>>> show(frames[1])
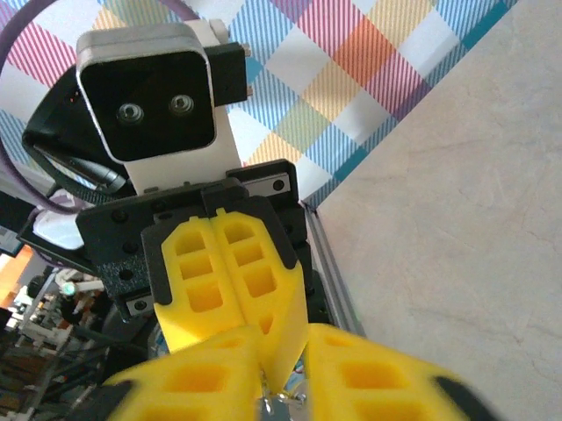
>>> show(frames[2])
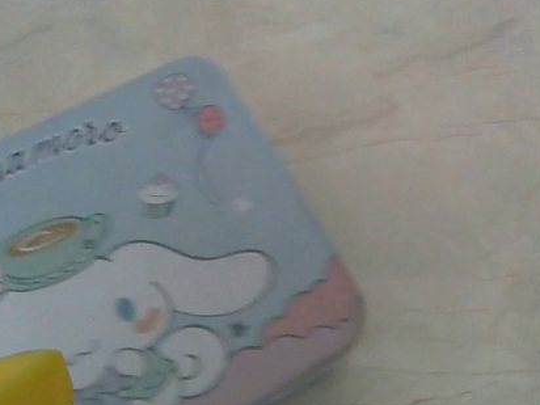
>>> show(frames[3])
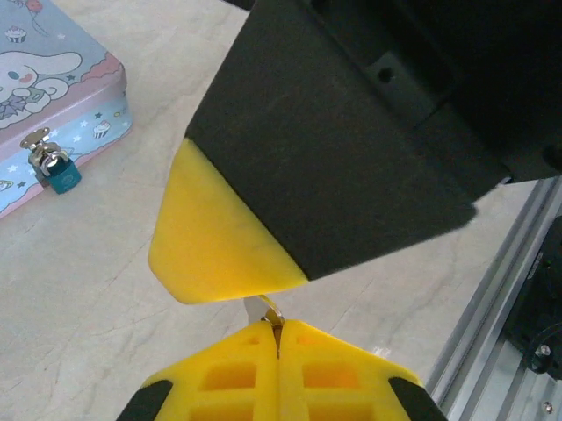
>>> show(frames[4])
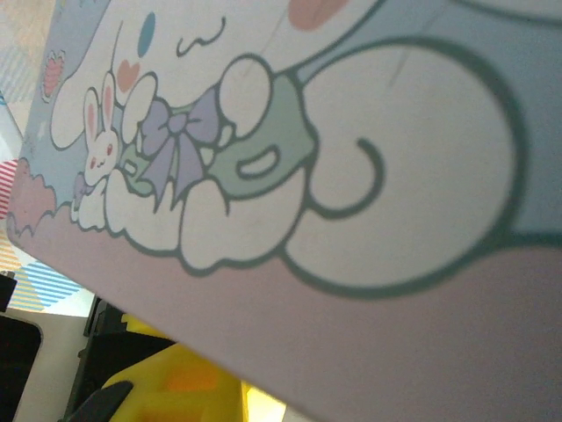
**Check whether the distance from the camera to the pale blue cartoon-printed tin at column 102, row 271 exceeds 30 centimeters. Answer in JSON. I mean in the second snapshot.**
{"estimate": false}

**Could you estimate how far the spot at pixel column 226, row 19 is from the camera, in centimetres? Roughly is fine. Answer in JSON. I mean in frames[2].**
{"estimate_cm": 31}

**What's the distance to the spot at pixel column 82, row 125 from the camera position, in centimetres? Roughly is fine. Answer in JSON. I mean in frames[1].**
{"estimate_cm": 19}

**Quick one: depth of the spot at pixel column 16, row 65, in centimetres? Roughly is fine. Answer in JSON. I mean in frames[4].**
{"estimate_cm": 42}

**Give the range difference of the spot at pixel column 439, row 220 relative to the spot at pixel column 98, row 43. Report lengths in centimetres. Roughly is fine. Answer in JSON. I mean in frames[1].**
{"estimate_cm": 35}

